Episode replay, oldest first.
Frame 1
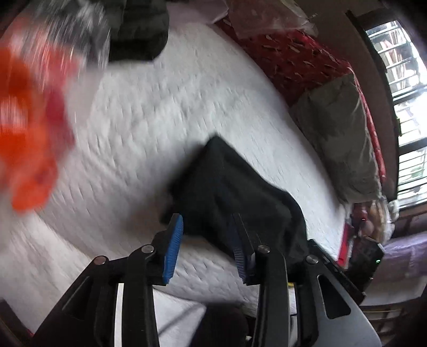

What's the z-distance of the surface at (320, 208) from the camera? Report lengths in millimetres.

456 millimetres.

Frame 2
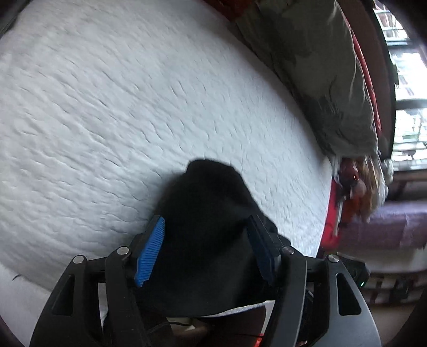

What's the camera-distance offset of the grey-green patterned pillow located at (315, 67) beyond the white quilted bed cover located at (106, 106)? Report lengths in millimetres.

140 millimetres.

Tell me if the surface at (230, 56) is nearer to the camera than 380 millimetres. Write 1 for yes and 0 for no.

1

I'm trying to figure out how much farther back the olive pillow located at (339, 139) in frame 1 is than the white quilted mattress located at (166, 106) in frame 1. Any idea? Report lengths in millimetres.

199 millimetres.

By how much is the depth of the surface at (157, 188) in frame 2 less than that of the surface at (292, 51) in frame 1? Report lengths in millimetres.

192 millimetres.

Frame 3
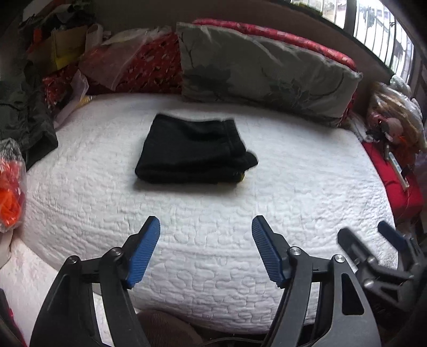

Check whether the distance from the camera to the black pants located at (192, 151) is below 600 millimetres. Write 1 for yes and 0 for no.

1

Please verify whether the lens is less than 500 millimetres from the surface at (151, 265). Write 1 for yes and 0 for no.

1

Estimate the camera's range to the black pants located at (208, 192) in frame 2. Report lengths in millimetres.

152 millimetres.

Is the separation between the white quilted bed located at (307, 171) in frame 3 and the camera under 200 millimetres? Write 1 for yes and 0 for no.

0

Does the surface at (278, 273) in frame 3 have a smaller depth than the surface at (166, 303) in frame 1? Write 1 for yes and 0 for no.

1

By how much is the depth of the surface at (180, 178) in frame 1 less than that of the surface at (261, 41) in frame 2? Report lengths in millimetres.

57 millimetres.

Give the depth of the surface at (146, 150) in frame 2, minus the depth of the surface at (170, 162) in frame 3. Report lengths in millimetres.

-102 millimetres.

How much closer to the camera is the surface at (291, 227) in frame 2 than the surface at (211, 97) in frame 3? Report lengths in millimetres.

145 millimetres.

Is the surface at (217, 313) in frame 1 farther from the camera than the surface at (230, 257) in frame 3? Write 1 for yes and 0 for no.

1

